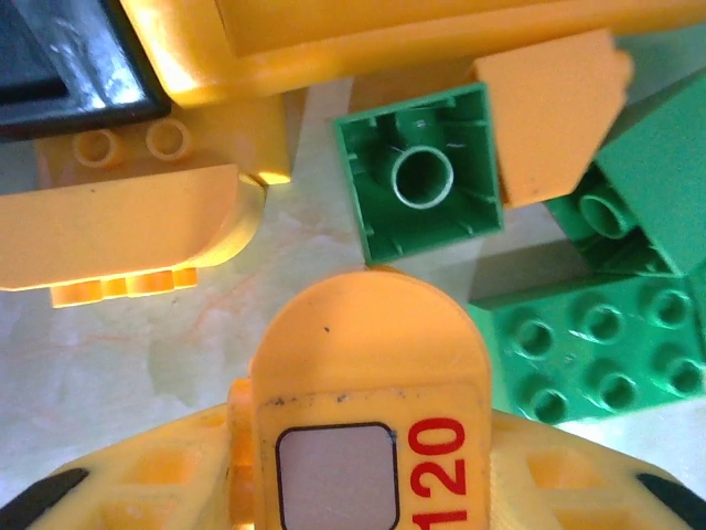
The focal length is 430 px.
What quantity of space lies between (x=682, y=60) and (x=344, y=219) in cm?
10.5

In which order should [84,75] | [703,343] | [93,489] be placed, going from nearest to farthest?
[93,489], [84,75], [703,343]

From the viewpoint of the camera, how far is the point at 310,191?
0.12m

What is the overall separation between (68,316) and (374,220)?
88 millimetres

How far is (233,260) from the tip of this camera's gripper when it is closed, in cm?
5.1

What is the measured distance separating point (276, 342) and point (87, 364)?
0.08m

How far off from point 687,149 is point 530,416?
6.6 centimetres

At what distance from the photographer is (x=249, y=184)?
3.89 inches

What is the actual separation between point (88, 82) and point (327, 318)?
0.209 feet

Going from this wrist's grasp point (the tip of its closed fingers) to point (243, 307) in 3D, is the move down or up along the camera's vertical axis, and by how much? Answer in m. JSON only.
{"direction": "up", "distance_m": 0.018}

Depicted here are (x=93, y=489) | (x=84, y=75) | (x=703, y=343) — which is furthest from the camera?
(x=703, y=343)

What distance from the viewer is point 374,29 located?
3.26 inches

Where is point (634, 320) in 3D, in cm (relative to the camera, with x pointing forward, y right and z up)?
(10.0, 6.6, -1.3)

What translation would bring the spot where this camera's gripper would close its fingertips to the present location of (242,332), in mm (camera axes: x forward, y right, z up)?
(23, -31, 11)

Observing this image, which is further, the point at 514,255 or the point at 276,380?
the point at 514,255

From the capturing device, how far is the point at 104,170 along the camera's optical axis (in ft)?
0.32

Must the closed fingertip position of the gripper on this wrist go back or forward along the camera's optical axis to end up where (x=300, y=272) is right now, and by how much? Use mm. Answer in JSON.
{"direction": "forward", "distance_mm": 24}

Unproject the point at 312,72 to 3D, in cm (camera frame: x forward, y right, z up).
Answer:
(8.6, -0.8, 3.8)

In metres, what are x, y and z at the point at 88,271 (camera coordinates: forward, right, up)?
(0.087, -0.053, -0.001)

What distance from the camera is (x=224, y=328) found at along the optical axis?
4.66 inches

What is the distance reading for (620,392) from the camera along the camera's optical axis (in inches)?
3.94

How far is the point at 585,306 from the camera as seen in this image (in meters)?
0.10

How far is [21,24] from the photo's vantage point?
7.4 cm

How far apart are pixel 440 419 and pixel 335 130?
0.06 metres

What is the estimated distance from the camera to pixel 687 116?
0.09 metres

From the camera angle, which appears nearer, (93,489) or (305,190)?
(93,489)

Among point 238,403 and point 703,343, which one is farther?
point 703,343
